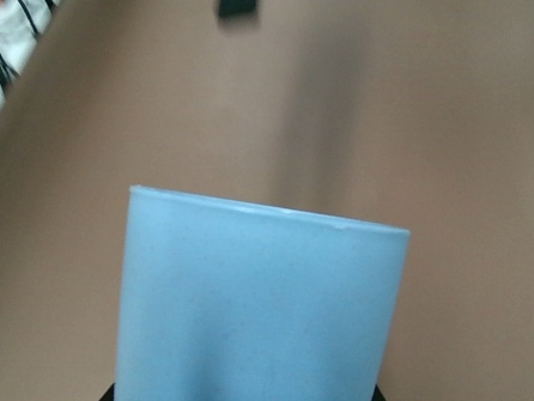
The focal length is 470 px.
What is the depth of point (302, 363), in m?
0.102
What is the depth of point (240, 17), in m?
0.336
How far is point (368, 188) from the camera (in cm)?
56.5
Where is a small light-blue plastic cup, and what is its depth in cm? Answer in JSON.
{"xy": [255, 317], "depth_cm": 9.7}
